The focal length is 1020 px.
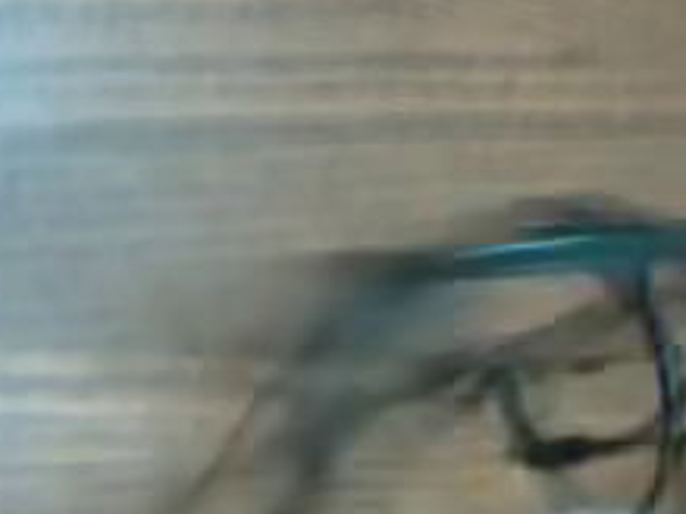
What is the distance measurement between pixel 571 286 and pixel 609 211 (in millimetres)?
39

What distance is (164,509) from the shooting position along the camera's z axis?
292 mm

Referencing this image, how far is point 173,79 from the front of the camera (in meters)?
0.289

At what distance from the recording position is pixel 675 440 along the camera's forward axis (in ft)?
1.473

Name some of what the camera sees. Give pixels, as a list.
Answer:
- cables [659, 314]

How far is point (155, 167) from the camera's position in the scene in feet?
0.941

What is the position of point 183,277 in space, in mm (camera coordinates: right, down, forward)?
(-44, 5, 293)

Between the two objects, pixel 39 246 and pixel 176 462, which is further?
pixel 176 462

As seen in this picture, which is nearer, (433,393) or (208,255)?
(208,255)

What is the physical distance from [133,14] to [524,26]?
16.2cm

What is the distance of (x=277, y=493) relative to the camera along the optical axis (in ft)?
1.035

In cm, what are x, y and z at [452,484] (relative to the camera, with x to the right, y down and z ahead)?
(4.0, 8.0, 36.2)

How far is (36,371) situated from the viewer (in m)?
0.268

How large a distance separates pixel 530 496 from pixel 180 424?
0.516ft

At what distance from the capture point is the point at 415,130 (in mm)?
347

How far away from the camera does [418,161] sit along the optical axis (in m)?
0.348

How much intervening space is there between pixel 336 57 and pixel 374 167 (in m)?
0.038

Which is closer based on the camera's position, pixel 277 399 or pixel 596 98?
pixel 277 399
